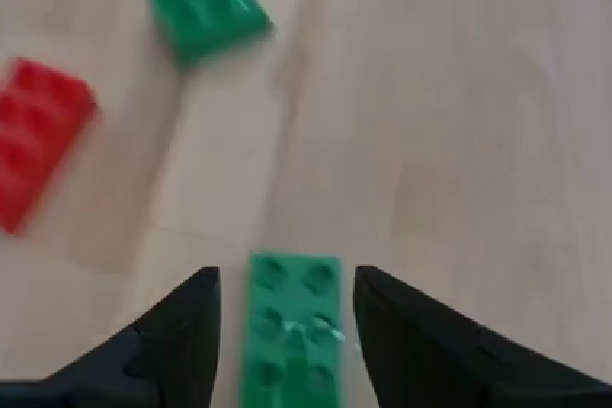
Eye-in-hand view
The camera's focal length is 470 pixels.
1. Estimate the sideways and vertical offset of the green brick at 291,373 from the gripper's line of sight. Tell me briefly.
The offset is 2 mm to the right and 27 mm down.
